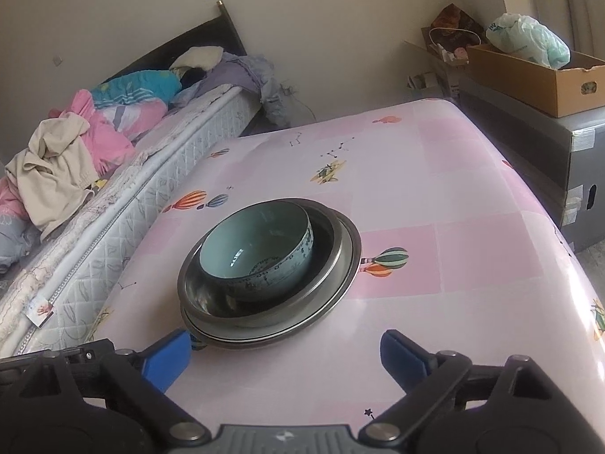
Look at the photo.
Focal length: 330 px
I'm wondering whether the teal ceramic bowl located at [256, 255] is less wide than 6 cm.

no

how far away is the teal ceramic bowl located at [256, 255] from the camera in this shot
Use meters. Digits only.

0.365

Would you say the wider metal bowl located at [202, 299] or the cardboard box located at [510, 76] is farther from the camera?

cardboard box

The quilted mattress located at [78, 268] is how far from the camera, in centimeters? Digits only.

69.5

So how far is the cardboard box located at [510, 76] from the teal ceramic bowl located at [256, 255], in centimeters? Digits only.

82.7

